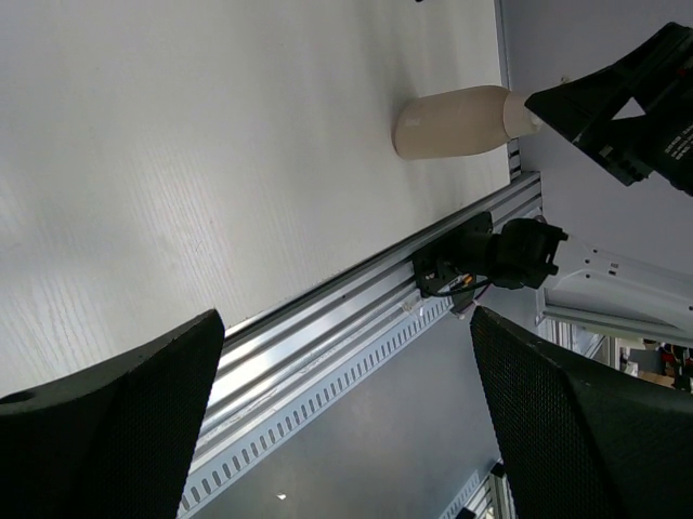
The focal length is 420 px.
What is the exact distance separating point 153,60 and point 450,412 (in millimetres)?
630

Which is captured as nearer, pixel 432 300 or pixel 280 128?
pixel 280 128

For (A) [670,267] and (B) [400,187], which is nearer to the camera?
(B) [400,187]

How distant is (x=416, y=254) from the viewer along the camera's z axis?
22.73 inches

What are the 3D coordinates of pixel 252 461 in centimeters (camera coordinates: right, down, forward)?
(-10.0, 20.5, 43.4)

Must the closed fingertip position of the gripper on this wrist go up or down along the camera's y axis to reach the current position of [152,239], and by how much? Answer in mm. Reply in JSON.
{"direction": "up", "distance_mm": 37}

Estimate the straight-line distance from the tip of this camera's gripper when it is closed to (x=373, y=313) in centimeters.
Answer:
39.2

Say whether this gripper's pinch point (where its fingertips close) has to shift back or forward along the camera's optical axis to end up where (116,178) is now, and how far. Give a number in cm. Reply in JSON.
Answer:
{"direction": "forward", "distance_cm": 17.2}

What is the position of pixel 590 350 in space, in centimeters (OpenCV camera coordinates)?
(66.3, 24.3, 115.8)

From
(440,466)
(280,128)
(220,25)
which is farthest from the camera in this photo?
(440,466)

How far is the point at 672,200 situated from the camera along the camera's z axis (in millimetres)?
693

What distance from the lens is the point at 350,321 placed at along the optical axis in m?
0.51

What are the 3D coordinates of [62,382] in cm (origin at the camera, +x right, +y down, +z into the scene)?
(-5.9, 2.4, 8.6)

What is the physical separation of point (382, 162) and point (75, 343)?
0.37 metres

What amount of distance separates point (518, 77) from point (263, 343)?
677mm

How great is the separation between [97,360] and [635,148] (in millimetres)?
459

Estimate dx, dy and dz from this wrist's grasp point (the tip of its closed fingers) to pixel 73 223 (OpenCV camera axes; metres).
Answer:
(-0.200, -0.047, 0.155)

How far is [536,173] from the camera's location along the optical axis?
0.82 meters

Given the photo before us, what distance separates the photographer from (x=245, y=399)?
42.0cm

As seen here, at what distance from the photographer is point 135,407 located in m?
0.09

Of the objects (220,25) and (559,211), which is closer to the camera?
(220,25)

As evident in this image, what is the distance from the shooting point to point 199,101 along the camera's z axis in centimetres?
35.9

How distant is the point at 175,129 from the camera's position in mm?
348

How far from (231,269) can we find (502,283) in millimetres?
360

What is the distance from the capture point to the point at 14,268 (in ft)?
0.93

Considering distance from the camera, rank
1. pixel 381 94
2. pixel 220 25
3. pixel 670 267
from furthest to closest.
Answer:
1. pixel 670 267
2. pixel 381 94
3. pixel 220 25

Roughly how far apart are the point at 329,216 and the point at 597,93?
27.4cm
